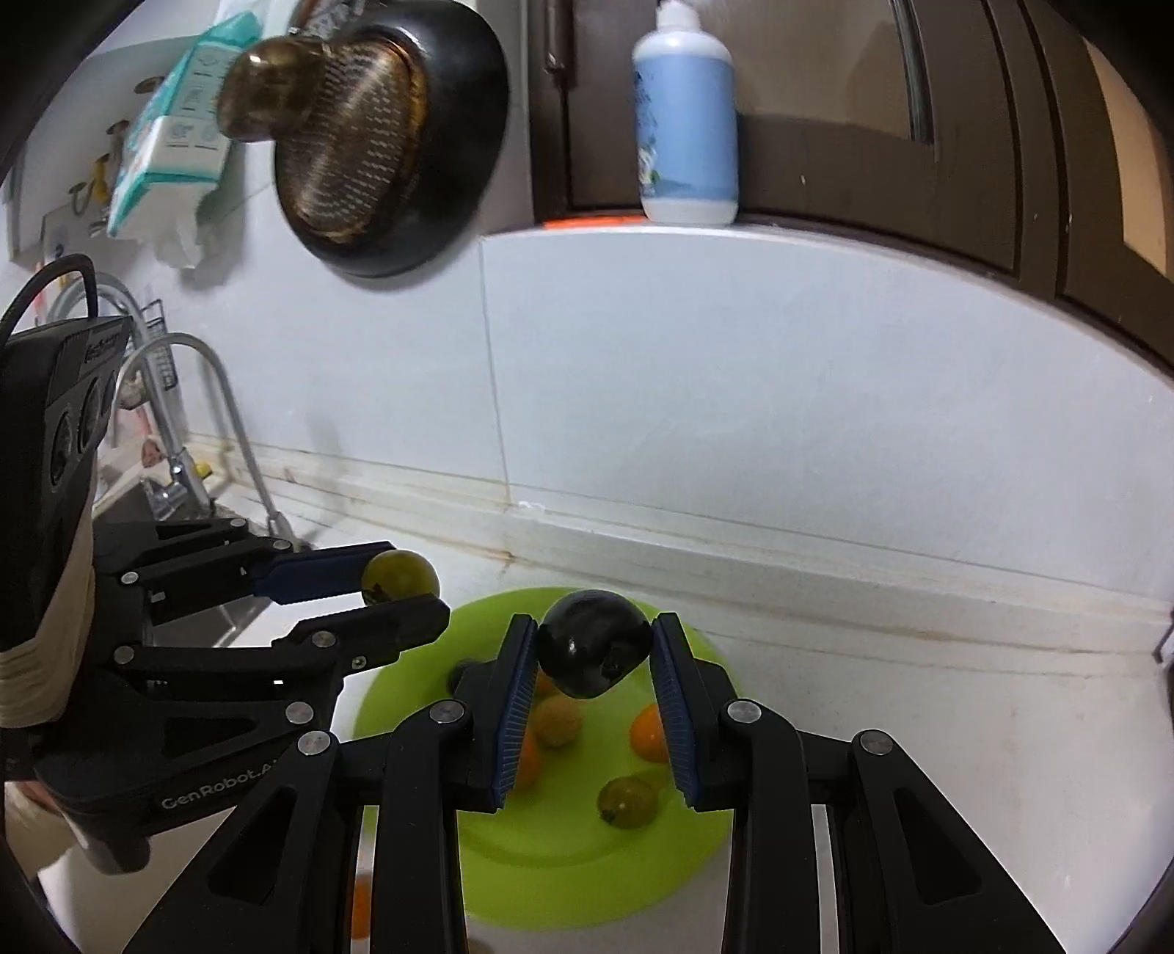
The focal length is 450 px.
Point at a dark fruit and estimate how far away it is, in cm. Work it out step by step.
Position in the image: (593, 637)
Edge pixels: (549, 674), (632, 603)
Span in pixels = √((632 − 549)² + (674 − 603)²) = 109 px
Actual span ≈ 2.7 cm
Depth = focal length × actual span ÷ span in pixels = 450 × 2.7 ÷ 109 = 11.1 cm
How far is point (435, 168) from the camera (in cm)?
19.5
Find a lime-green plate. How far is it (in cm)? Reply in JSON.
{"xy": [544, 862], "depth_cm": 16.4}
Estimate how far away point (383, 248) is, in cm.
24.2
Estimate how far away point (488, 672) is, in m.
0.086
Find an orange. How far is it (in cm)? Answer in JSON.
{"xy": [646, 733], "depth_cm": 20.7}
